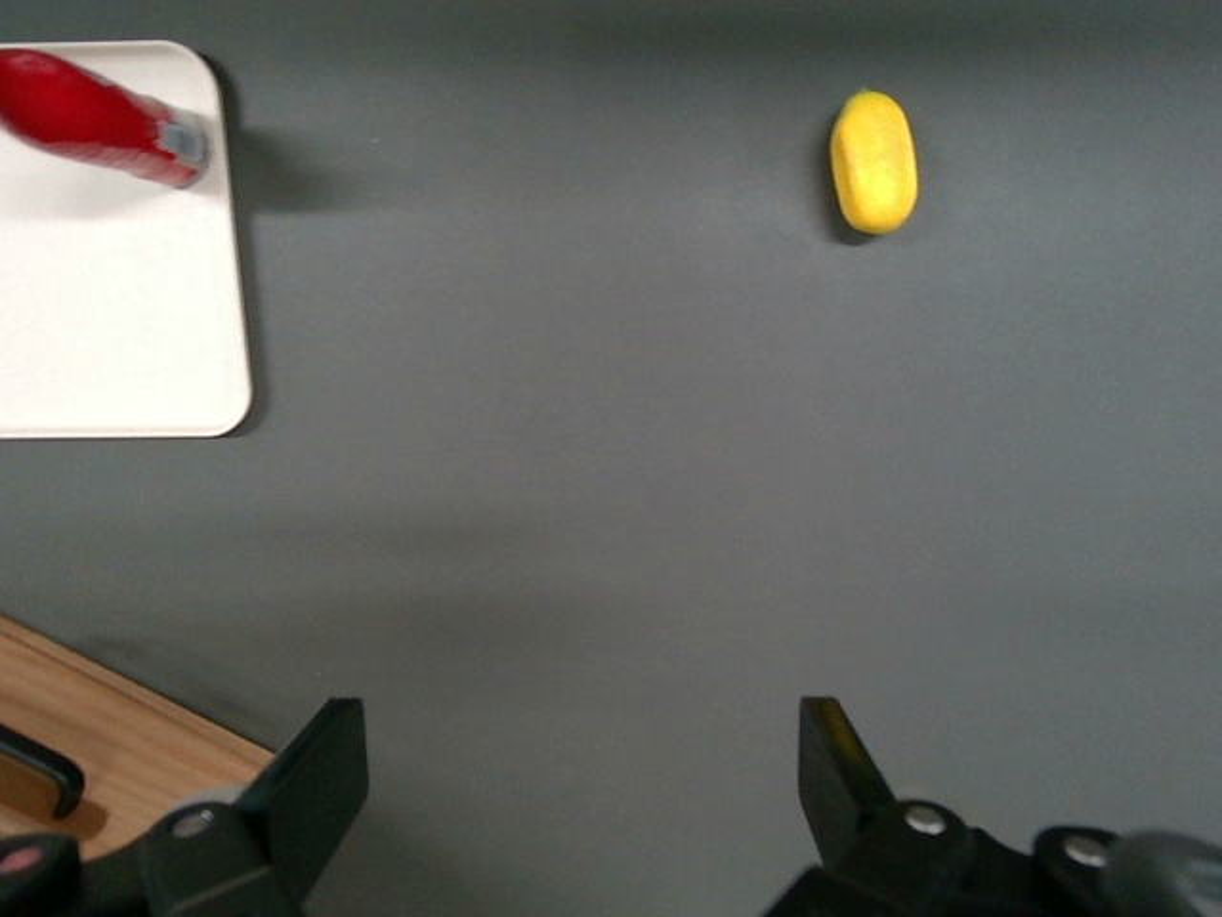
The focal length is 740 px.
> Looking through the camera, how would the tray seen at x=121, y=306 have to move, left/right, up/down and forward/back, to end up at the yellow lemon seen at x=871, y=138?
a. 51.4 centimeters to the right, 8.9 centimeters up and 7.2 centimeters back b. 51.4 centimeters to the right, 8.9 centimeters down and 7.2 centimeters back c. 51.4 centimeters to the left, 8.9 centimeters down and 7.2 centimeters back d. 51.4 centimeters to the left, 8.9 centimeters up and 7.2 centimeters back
a
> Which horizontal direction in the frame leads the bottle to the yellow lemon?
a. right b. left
a
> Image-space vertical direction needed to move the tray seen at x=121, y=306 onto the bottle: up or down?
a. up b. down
a
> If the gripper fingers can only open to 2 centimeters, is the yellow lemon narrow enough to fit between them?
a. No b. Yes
a
